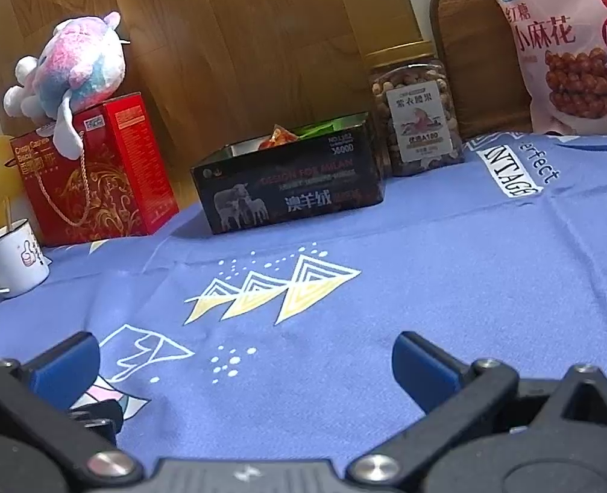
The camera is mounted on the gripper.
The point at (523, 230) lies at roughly 310 millimetres from the camera.
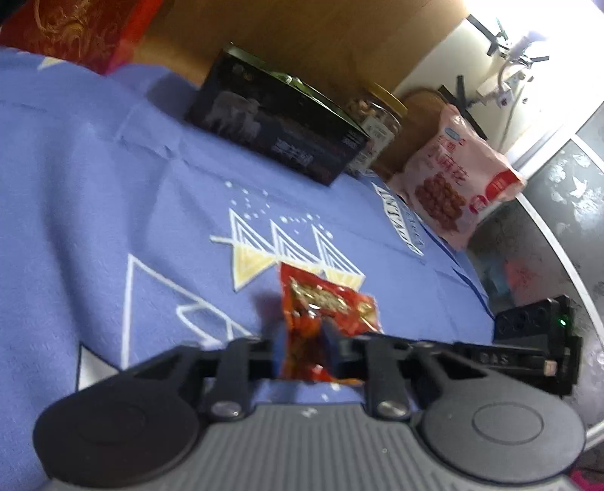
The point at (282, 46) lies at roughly 339 millimetres from the camera.
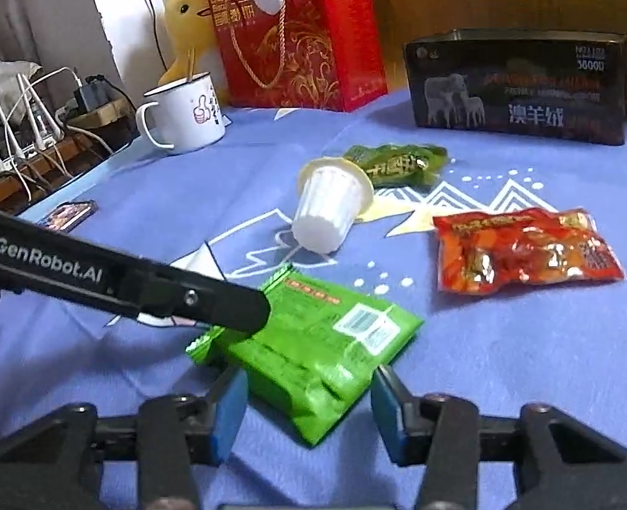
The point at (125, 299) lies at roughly 136 millimetres from the camera.
